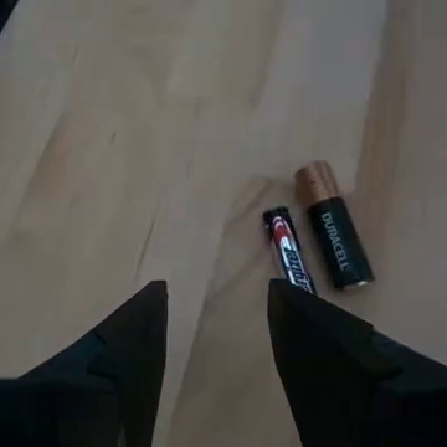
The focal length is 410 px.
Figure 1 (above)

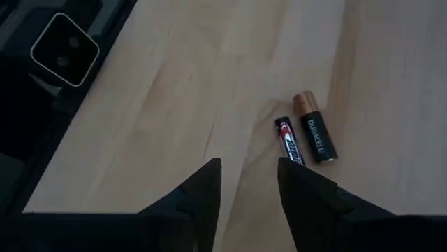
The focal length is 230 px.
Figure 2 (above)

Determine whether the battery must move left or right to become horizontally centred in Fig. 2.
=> left
